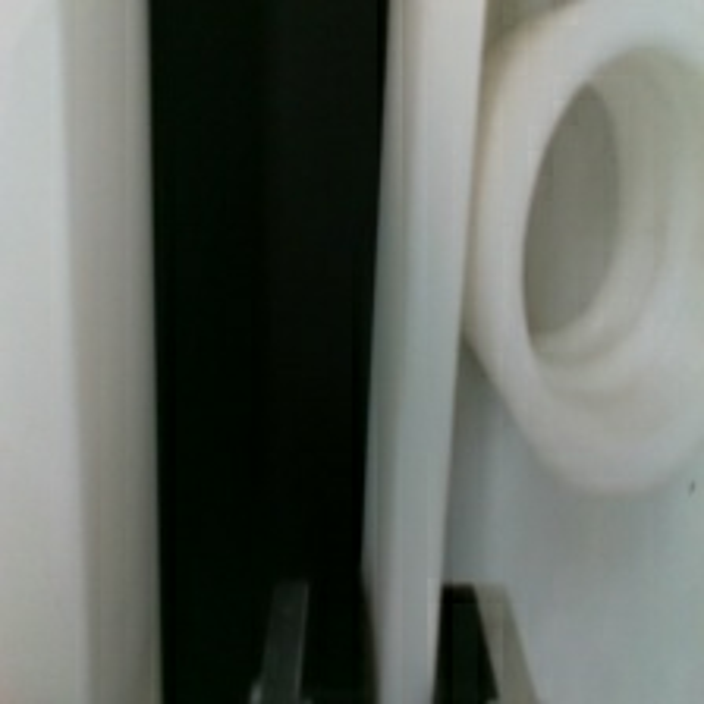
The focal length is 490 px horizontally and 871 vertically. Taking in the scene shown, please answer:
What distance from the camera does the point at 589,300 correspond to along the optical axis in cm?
11.5

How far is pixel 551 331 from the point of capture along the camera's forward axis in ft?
0.379

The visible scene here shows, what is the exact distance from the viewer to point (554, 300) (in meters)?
0.115
